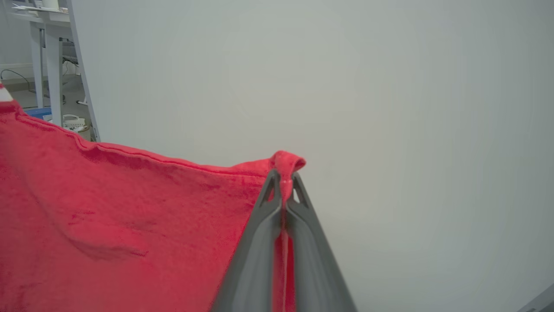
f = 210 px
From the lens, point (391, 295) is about 0.465 m away.
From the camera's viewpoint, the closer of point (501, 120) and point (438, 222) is point (501, 120).
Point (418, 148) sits 0.333 m from the camera.
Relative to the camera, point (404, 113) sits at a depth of 0.321 m.
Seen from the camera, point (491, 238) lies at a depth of 0.338 m.
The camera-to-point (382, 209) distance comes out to 0.395 m.
